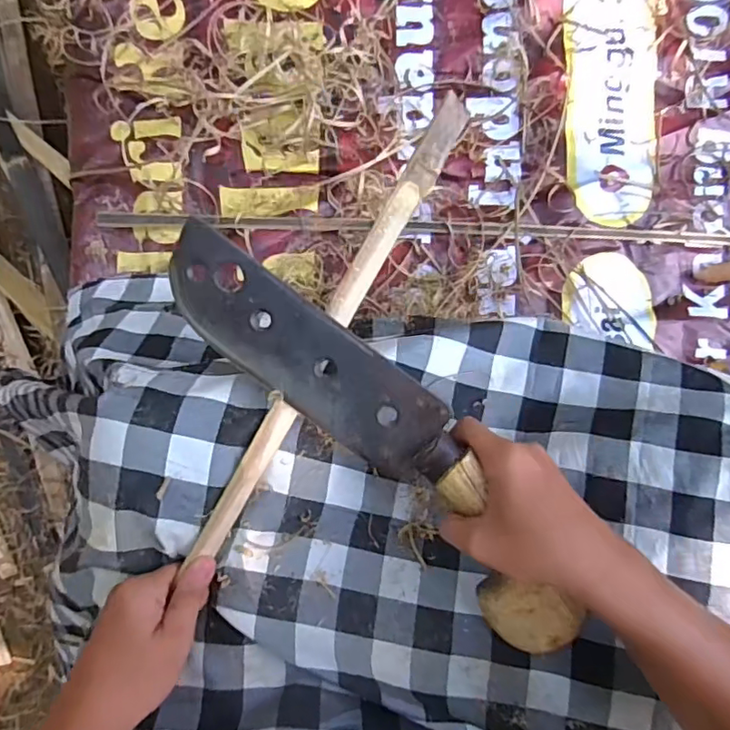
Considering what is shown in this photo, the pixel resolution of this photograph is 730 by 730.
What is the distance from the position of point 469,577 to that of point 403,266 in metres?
0.32

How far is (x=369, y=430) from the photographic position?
387 mm

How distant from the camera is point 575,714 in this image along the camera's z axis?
0.39 metres

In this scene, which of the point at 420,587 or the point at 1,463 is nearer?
the point at 420,587

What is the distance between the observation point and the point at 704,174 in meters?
0.62

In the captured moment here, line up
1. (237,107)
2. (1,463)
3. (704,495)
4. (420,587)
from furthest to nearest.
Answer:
(1,463) > (237,107) > (420,587) > (704,495)

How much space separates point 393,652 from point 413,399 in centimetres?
19.1

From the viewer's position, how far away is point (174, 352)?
0.50 m

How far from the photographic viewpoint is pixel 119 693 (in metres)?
0.34

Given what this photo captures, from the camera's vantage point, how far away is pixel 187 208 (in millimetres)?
612

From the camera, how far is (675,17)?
627 millimetres

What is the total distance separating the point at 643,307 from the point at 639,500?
280mm

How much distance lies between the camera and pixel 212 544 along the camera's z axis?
395 millimetres

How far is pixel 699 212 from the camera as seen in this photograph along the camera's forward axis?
62.1 centimetres

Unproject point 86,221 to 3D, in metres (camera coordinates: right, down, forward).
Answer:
(-0.290, -0.148, 0.622)

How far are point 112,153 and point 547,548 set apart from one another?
0.57 metres

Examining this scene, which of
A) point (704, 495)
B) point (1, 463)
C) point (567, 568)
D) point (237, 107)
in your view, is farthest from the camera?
point (1, 463)

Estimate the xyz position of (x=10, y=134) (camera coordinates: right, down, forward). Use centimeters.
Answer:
(-53.8, -34.7, 91.7)

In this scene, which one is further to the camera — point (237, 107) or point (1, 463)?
point (1, 463)

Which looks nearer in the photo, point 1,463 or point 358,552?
point 358,552

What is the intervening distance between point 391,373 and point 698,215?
0.46 m

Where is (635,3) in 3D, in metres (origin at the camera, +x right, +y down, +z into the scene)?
(0.296, -0.390, 0.630)

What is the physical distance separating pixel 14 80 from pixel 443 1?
735 millimetres
